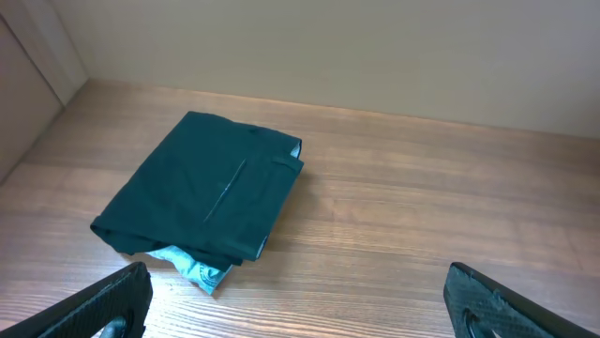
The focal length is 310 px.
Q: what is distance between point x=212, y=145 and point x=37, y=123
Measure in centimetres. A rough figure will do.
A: 42 centimetres
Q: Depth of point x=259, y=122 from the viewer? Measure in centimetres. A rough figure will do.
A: 72 centimetres
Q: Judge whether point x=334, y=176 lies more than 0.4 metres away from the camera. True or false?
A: true
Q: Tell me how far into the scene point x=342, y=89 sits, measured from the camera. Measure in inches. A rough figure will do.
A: 29 inches
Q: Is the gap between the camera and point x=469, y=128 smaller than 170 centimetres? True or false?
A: true
